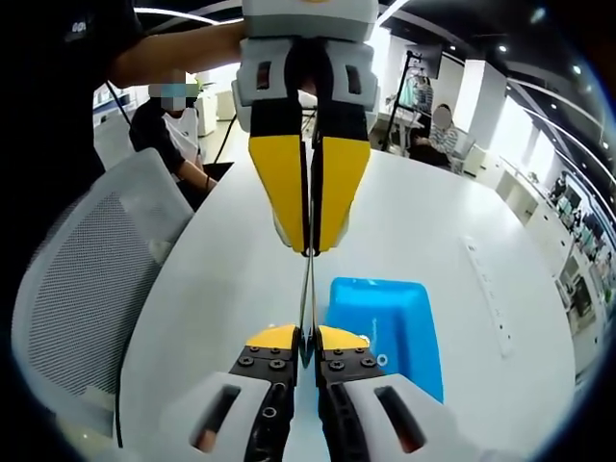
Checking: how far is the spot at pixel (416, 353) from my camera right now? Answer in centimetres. The camera is 18.8 cm from the spot at pixel (416, 353).
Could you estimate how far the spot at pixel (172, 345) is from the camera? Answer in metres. Its depth is about 0.177 m.
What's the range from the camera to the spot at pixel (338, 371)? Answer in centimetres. Around 6.6 cm.
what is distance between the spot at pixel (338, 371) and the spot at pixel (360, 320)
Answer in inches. It's about 7.3 in.
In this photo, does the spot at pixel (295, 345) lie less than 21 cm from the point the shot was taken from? Yes.
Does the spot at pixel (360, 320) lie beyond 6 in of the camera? Yes.
